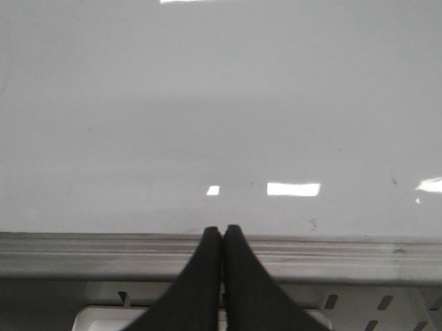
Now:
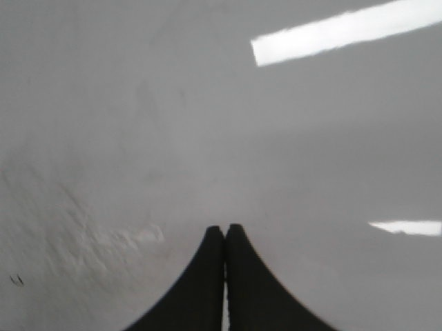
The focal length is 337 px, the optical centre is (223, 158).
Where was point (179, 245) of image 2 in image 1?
out of view
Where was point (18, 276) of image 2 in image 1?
out of view
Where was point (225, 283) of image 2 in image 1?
on the gripper
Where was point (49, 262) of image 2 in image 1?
out of view
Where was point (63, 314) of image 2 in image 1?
out of view
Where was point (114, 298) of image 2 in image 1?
out of view
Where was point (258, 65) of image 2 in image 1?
out of view
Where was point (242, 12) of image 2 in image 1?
out of view
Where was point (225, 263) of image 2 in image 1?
on the gripper
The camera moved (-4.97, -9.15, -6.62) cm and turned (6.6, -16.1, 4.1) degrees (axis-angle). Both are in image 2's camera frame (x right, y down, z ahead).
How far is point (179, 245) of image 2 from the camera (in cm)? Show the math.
Same point in image 1: out of view, so can't triangulate
Estimated depth ≈ 26.6 cm
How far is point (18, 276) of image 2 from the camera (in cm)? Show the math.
Same point in image 1: out of view, so can't triangulate
Estimated depth ≈ 31.6 cm
